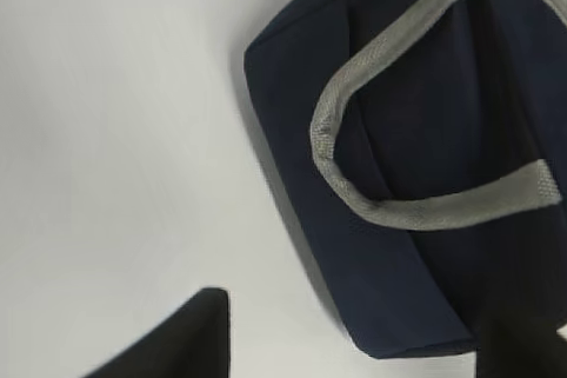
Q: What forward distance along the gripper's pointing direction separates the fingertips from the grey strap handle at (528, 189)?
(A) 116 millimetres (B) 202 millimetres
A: A
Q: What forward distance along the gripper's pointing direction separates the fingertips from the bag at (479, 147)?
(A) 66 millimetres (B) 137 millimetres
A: B
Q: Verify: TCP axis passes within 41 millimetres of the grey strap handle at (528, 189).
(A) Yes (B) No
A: B
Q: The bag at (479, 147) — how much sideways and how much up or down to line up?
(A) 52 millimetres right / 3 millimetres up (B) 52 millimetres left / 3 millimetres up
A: A
